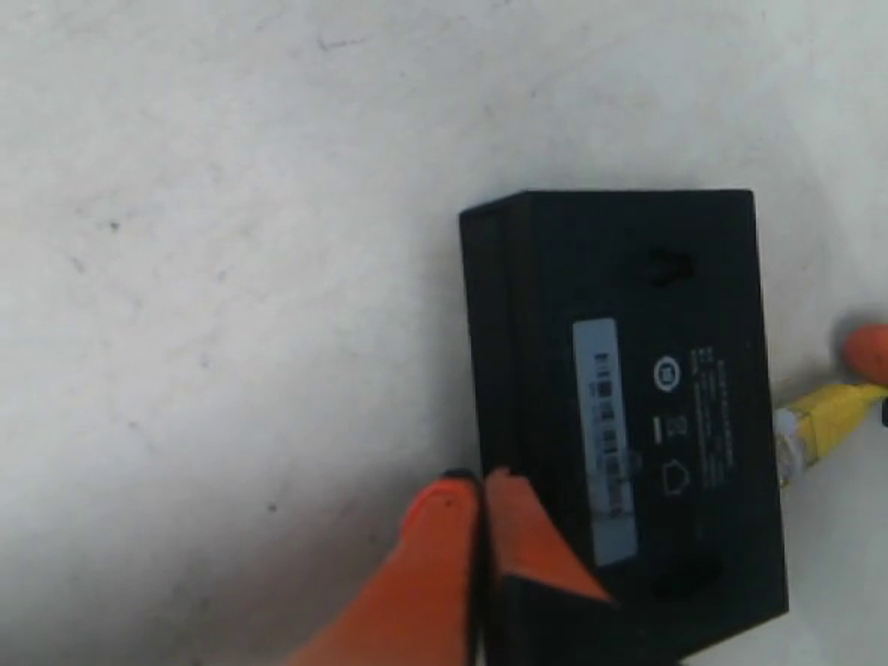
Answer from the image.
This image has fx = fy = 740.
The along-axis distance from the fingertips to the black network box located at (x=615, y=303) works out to 1.7 centimeters.
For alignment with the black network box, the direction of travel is right.
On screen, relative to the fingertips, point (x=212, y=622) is lower.
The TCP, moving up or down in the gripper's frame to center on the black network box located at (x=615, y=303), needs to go 3.2 centimeters up.
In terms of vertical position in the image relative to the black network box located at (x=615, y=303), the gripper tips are further down.
